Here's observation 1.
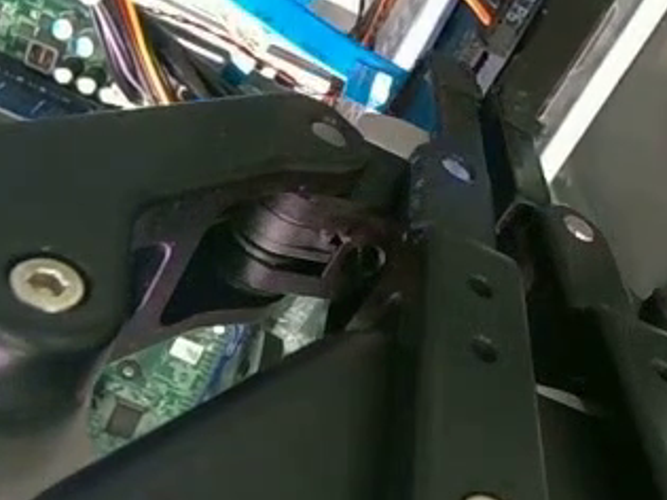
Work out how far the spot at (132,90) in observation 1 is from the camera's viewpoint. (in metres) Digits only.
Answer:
0.290
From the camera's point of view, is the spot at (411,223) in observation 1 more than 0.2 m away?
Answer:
No
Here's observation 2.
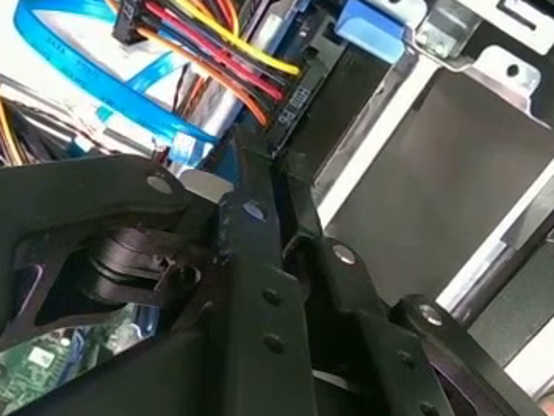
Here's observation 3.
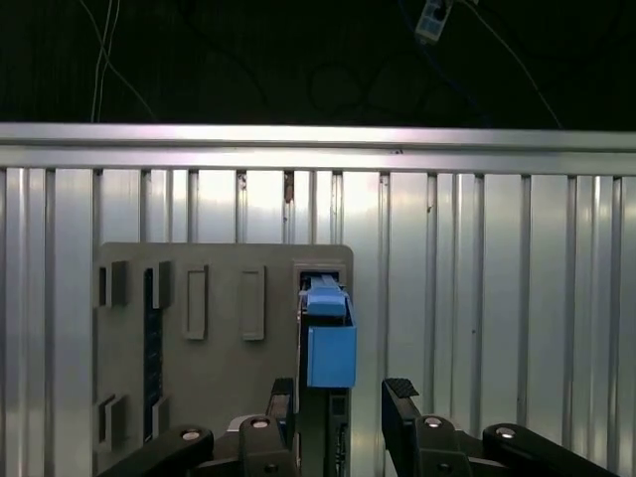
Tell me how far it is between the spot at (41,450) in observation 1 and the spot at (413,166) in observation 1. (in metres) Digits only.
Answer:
0.063
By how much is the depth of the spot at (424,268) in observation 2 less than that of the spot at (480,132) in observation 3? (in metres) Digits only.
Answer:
0.108
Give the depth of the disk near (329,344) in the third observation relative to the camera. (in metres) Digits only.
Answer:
0.169
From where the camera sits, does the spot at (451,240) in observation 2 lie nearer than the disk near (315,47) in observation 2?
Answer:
No
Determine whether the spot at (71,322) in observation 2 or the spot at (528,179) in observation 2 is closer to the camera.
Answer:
spot at (71,322) in observation 2
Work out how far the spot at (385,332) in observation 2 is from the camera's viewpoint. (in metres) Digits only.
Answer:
0.100
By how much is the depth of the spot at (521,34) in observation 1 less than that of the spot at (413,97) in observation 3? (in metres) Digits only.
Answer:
0.995
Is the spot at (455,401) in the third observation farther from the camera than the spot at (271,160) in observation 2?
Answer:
Yes
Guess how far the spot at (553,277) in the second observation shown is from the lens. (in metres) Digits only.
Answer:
0.169
